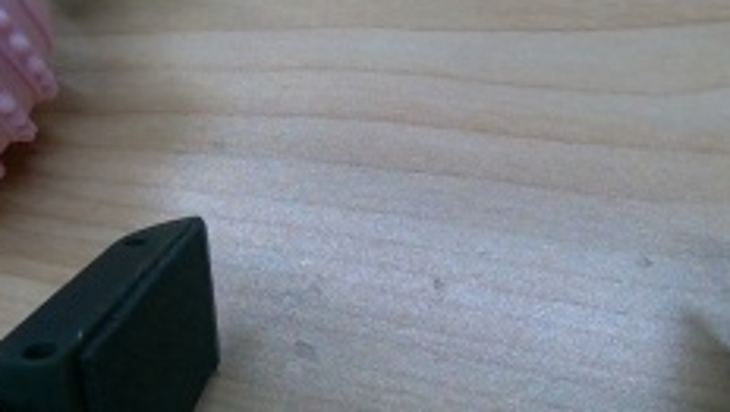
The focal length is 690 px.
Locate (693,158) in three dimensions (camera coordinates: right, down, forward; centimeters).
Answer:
(5.6, -0.8, 11.3)

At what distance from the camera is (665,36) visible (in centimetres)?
12.6

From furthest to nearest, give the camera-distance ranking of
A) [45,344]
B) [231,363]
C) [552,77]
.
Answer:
1. [552,77]
2. [231,363]
3. [45,344]

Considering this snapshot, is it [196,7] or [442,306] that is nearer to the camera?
[442,306]

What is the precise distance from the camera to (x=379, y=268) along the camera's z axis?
0.107 meters

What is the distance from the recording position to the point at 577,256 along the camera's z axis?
105 mm

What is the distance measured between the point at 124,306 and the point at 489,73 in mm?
79

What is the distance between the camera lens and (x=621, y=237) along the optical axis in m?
0.106

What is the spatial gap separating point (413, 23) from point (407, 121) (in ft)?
0.076

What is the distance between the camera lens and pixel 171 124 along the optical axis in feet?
0.405

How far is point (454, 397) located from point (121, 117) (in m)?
0.076

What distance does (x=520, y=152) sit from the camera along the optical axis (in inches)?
4.55

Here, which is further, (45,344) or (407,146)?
(407,146)

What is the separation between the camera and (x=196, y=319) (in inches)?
3.40

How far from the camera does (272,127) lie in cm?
12.2

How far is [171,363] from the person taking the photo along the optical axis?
0.079 meters

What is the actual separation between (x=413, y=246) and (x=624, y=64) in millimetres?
54

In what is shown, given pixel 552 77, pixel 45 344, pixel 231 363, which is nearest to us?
pixel 45 344

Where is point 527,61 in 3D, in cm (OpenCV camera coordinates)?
(3.0, -2.7, 12.5)

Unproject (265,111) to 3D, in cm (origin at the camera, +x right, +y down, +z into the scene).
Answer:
(-1.7, -1.7, 12.4)

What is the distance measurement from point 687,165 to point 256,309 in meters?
0.075

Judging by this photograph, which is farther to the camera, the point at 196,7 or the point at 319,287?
the point at 196,7

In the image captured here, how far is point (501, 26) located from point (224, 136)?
2.19 inches
